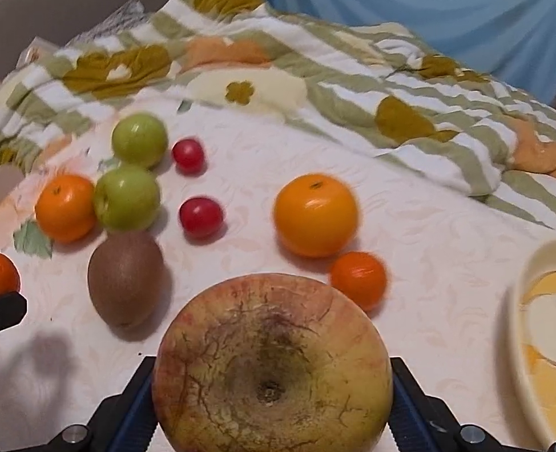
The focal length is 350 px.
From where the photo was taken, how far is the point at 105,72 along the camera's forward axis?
2.852 ft

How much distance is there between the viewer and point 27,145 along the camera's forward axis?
75.3 centimetres

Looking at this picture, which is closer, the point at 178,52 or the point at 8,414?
the point at 8,414

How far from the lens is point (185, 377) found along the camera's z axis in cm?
8.1

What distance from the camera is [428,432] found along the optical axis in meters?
0.067

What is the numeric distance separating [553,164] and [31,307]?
0.948 m

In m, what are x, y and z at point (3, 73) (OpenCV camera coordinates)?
(-0.922, -0.569, 0.843)

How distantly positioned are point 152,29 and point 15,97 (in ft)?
1.569

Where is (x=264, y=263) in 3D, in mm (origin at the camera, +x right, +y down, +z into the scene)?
(-9, 26, 236)

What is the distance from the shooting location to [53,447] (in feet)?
0.184

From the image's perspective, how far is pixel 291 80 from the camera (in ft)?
2.410

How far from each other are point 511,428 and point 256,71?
0.815 metres

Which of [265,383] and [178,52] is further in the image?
[178,52]

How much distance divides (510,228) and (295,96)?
56.1cm

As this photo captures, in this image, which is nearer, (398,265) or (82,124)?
(398,265)

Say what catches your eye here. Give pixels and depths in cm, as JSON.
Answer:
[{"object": "cream floral tablecloth", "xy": [436, 249], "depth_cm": 24.4}, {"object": "cream round plate", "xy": [528, 283], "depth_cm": 20.2}, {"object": "big yellow-red apple", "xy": [272, 388], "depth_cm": 8.1}, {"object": "oval brown kiwi", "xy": [125, 278], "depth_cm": 18.8}]

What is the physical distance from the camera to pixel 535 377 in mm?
165

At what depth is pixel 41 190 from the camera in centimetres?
30.6
